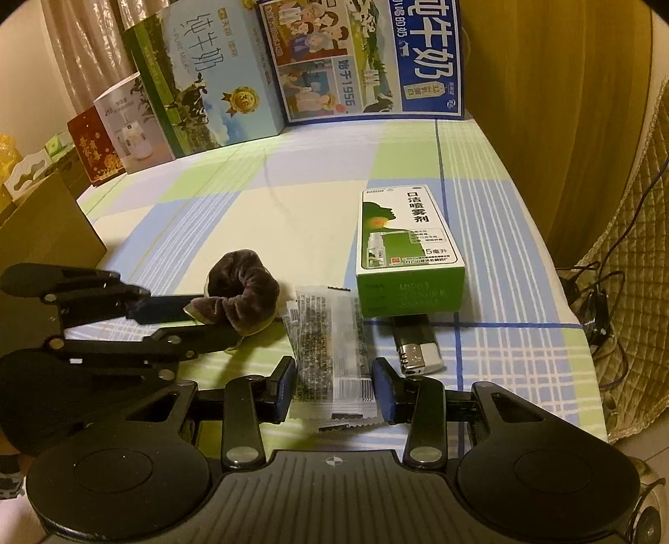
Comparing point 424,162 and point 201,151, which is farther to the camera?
point 201,151

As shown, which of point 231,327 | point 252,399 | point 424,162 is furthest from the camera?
point 424,162

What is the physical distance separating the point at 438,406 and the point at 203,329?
0.137 meters

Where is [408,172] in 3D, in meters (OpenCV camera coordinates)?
(0.078, -0.123, 0.307)

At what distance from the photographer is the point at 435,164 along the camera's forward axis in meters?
0.309

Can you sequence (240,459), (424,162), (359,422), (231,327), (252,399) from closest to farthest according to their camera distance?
1. (240,459)
2. (252,399)
3. (359,422)
4. (231,327)
5. (424,162)

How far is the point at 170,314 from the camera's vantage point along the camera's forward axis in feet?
0.576

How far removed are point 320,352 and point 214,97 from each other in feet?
1.462

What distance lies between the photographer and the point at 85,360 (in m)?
0.101

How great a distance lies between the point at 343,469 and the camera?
0.176 feet

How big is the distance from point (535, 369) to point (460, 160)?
0.823ft

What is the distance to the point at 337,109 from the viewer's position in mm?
424

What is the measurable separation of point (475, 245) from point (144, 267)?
312 millimetres

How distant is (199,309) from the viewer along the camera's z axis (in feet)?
0.575

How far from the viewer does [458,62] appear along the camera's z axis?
322 mm

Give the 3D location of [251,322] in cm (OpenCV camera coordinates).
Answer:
(-5.0, 2.0, 18.4)

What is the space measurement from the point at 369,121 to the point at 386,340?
1.219 ft

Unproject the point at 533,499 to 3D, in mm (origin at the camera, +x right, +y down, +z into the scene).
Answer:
(36, 38, 38)

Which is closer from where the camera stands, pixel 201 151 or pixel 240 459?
pixel 240 459

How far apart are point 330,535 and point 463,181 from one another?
314mm

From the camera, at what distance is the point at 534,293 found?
18.5 cm

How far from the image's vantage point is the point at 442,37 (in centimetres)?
30.1

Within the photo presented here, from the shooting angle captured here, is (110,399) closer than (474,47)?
Yes
